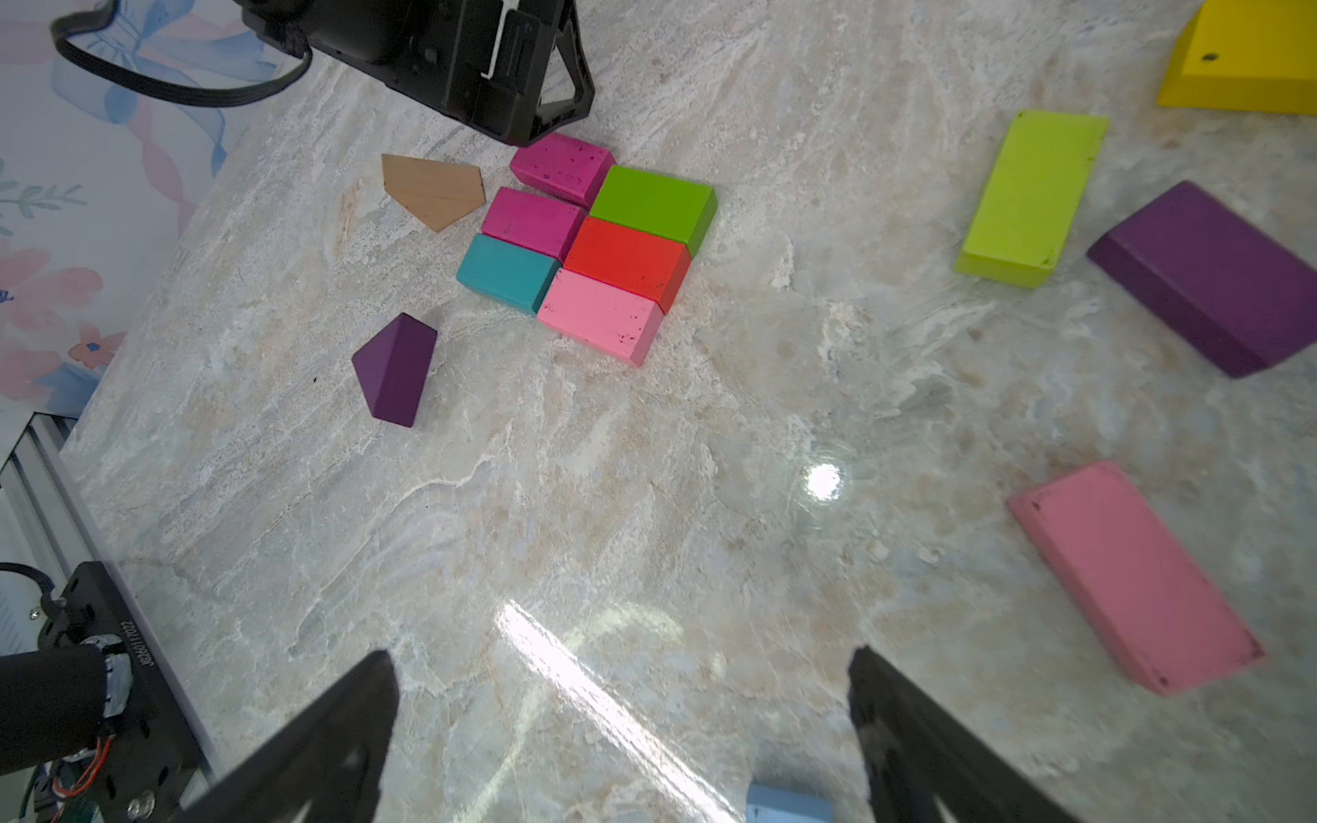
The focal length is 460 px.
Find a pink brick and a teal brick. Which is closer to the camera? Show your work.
Pink brick: at (610, 318), depth ≈ 22.8 cm
Teal brick: at (505, 272), depth ≈ 25.8 cm
Compare the depths: 22.8 < 25.8
Closer to the camera: pink brick
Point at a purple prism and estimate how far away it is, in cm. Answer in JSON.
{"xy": [391, 364], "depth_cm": 25.7}
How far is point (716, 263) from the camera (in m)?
0.23
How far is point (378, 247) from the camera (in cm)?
32.3
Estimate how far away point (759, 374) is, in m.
0.21
